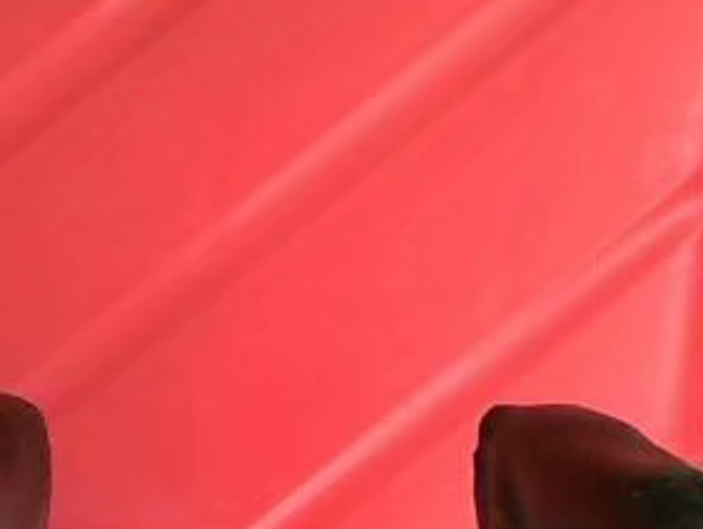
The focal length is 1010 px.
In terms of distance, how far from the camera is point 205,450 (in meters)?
0.186

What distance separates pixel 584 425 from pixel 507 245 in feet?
0.338

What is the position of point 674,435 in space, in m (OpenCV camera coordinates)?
(0.059, 0.032, 0.193)

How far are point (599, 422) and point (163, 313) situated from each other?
0.111 meters

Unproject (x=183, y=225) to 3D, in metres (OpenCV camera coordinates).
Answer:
(-0.032, -0.007, 0.190)

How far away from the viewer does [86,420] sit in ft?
0.608

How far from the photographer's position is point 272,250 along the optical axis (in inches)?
7.50

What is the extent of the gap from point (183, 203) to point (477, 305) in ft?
0.193

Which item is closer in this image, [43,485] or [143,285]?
[43,485]

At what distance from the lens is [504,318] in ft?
0.630

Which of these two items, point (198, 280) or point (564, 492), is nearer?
point (564, 492)

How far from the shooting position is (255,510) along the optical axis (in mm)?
185

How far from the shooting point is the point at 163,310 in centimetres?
18.8

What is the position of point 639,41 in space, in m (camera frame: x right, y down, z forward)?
(0.053, -0.041, 0.200)

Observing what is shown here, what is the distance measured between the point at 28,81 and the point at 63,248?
33 millimetres

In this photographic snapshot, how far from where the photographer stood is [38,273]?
0.188 meters

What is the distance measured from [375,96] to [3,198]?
0.242 feet

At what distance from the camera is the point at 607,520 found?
73mm

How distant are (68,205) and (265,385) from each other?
0.168 ft

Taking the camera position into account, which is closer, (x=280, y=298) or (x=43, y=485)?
(x=43, y=485)

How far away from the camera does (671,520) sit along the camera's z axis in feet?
0.231
